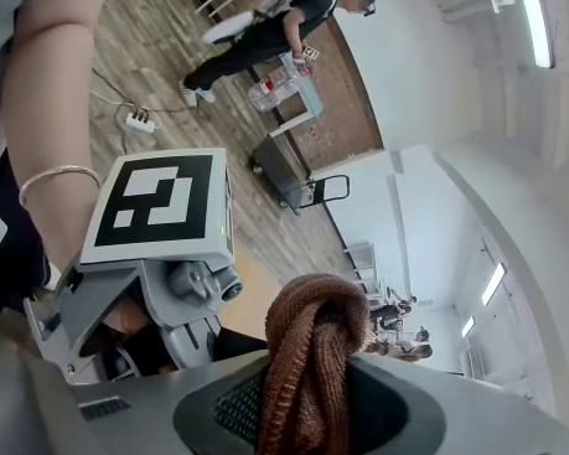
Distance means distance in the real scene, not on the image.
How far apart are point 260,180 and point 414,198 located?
2951mm

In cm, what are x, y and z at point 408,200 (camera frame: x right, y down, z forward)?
(241.7, -61.4, 327.9)

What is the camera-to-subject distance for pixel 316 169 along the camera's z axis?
3.67 metres

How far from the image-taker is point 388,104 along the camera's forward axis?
250.0 centimetres

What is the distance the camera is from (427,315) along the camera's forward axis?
4815 millimetres

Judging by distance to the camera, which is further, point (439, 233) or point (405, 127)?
point (439, 233)

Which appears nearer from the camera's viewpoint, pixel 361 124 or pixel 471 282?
pixel 361 124

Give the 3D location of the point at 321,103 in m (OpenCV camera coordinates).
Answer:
(0.544, -2.028, 2.818)

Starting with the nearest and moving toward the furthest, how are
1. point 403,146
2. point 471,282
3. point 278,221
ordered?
point 278,221 → point 403,146 → point 471,282

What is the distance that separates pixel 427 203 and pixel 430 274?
243.4cm

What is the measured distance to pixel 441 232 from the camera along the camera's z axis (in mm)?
3374

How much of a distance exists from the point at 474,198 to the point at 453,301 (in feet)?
18.50

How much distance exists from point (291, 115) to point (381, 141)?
1.59 m

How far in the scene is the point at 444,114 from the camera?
2211 mm

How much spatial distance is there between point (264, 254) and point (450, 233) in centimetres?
413.4

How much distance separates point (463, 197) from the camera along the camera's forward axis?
109.22 inches

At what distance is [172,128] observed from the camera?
1.56 meters

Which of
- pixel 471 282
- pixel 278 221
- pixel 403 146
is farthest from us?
pixel 471 282

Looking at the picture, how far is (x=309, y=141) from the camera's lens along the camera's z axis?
132.35 inches

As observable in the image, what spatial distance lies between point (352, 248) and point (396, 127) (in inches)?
114.01

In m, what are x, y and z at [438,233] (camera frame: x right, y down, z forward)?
(3.428, 0.027, 3.439)

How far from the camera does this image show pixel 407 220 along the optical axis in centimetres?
354.2

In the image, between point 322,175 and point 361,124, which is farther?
point 322,175
